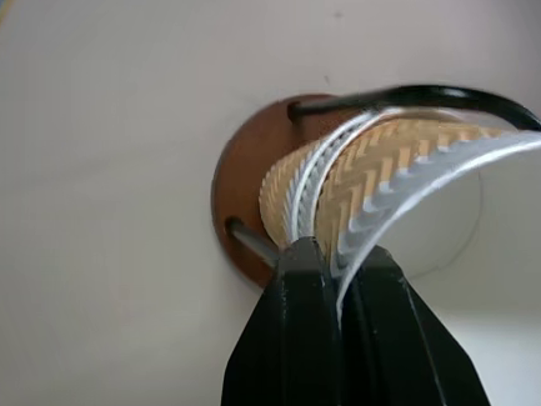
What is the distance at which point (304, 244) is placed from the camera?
0.09m

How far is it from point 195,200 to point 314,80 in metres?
0.09

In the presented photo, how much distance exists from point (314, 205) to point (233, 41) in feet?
0.48

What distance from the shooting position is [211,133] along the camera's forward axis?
0.781 feet

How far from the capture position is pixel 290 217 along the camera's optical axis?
12.6 cm

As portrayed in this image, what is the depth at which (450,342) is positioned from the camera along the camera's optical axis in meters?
0.07

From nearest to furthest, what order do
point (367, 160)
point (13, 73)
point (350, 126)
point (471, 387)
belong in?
point (471, 387)
point (367, 160)
point (350, 126)
point (13, 73)

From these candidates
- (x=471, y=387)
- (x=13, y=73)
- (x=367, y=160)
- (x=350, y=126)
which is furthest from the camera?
(x=13, y=73)

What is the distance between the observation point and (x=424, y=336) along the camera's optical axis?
0.213ft

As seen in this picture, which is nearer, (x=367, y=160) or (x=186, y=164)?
(x=367, y=160)

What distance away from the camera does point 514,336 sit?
112 millimetres

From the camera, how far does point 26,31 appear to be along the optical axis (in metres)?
0.21

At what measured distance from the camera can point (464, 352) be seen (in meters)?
0.06

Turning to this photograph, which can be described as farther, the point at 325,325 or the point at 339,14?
the point at 339,14

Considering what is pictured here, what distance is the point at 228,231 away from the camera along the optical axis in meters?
0.24

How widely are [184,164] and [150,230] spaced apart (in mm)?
35

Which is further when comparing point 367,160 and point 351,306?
point 367,160

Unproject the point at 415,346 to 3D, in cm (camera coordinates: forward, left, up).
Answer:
(6.3, -1.9, -1.9)

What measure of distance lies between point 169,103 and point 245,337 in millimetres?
182

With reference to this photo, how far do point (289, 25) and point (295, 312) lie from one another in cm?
20.6

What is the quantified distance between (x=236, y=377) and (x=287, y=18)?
21.5 cm

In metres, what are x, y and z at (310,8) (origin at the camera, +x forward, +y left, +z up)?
(0.247, -0.020, 0.098)

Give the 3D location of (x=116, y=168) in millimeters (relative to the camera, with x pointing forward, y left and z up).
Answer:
(227, 71, 16)
